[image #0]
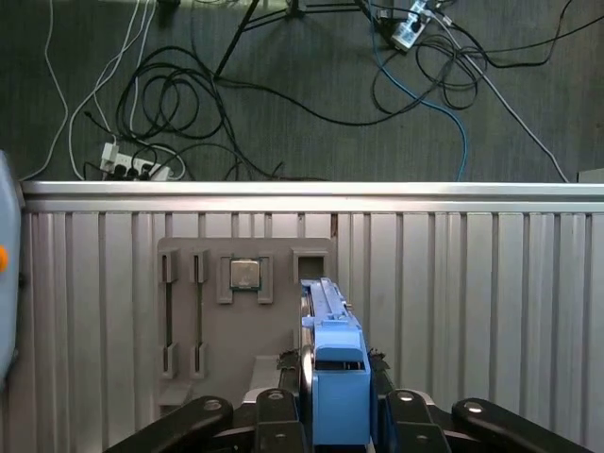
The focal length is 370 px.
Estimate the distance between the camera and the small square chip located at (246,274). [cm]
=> 43.0 cm
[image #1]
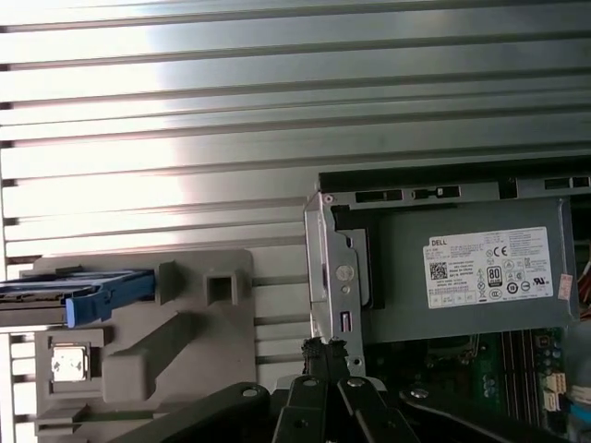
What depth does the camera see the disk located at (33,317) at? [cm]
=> 21.5 cm
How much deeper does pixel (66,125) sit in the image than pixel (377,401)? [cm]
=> 27.2 cm
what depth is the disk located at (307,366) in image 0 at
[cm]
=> 14.0 cm
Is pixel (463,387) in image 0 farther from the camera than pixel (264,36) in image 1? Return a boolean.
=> true
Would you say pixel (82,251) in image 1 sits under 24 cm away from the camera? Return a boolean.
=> false
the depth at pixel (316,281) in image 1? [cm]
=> 36.0 cm
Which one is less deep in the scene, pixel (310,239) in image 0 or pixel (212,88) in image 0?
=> pixel (310,239) in image 0
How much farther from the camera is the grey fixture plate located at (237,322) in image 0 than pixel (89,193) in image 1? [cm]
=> 7.0 cm
